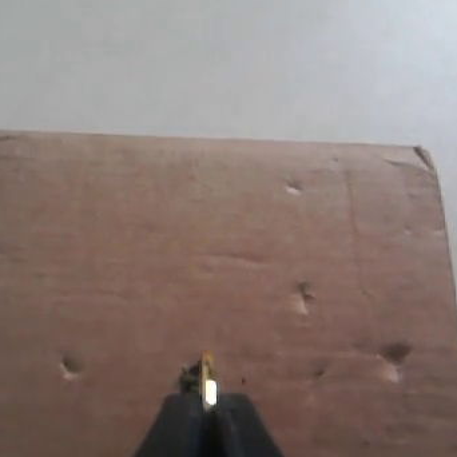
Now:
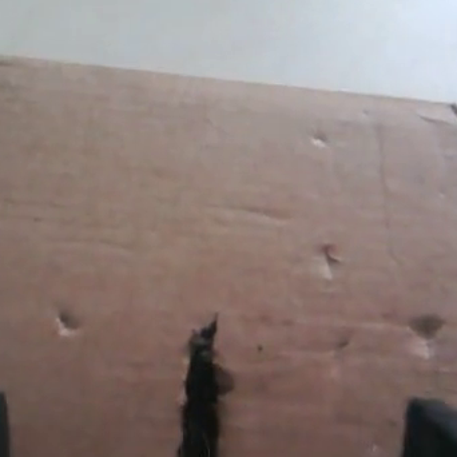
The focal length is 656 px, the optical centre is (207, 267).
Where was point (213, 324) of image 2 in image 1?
[200, 361]
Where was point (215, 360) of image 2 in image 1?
[203, 394]
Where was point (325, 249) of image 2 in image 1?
[301, 287]
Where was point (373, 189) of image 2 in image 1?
[343, 229]
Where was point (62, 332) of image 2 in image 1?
[65, 376]
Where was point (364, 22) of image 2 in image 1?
[352, 59]
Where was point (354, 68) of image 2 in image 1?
[345, 104]
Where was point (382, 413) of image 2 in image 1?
[356, 435]
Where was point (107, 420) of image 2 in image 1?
[108, 453]
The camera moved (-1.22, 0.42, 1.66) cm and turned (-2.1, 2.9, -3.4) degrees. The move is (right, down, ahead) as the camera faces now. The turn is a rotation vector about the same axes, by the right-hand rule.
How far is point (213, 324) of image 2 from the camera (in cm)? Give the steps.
Match in image 1: (200, 361)
Lens distortion: small
With the camera's turn undone = (200, 361) rotated by (2.1, -2.9, 3.4) degrees = (162, 335)
Shift in x = 162 − 213 = -51 px
Pixels from centre = 162 − 207 = -45 px
Depth = (focal length × move right − pixels from centre × move ahead) / shift = (656 × (-1.22) − (-45) × 1.66) / (-51) = (-800.32 − (-74.7)) / (-51) = -725.62 / (-51) = 14.2 cm
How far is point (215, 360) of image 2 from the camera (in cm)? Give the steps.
Match in image 1: (203, 394)
Lens distortion: small
With the camera's turn undone = (203, 394) rotated by (2.1, -2.9, 3.4) degrees = (163, 368)
Shift in x = 163 − 215 = -52 px
Pixels from centre = 163 − 207 = -44 px
Depth = (focal length × move right − pixels from centre × move ahead) / shift = (656 × (-1.22) − (-44) × 1.66) / (-52) = (-800.32 − (-73.04)) / (-52) = -727.28 / (-52) = 14.0 cm
